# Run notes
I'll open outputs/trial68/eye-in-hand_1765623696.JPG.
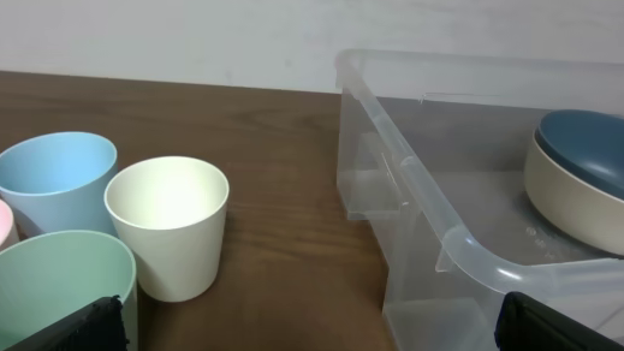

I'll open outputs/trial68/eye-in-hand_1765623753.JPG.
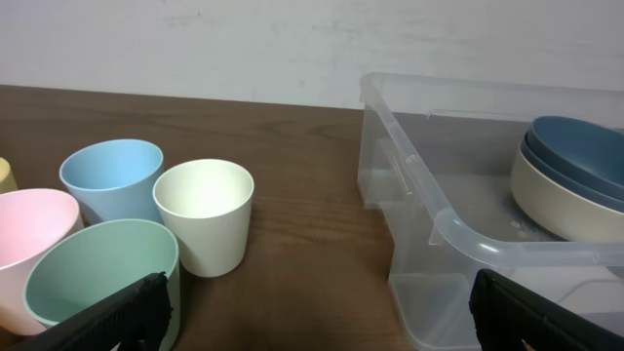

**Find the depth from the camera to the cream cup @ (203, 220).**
9.0 in

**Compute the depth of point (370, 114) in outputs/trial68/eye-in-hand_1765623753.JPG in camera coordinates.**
11.9 in

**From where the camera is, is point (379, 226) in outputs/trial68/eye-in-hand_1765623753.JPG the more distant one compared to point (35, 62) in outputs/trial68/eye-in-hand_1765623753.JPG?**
nope

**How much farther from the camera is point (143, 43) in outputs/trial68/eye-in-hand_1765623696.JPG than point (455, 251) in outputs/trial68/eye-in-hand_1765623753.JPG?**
15.5 in

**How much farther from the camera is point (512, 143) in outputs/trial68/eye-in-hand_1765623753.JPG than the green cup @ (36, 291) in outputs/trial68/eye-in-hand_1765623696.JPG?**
7.9 in

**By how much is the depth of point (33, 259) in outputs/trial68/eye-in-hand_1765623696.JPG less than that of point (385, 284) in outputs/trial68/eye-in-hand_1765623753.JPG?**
3.5 in

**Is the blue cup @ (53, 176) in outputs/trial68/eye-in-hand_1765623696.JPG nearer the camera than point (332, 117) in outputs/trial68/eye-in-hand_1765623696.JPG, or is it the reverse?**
the blue cup @ (53, 176) in outputs/trial68/eye-in-hand_1765623696.JPG

